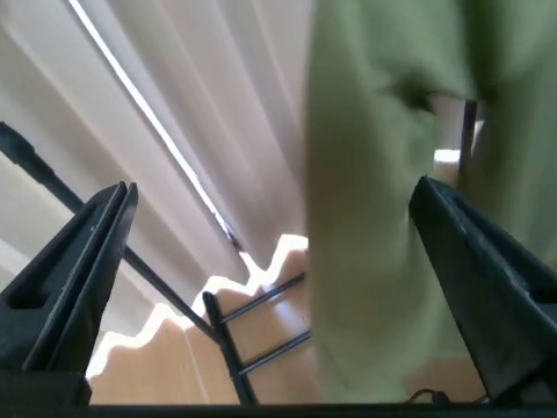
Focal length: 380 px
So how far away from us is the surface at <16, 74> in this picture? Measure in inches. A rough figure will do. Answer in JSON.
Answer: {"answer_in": 21}
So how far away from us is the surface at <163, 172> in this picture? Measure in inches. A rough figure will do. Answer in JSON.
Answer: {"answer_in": 29}
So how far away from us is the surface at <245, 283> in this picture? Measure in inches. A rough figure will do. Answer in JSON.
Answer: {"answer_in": 44}
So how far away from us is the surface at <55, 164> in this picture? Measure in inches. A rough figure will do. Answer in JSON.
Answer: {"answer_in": 25}
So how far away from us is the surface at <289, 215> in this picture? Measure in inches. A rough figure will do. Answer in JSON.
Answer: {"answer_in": 41}
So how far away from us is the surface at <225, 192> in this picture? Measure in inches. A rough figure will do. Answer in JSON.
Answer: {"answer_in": 33}
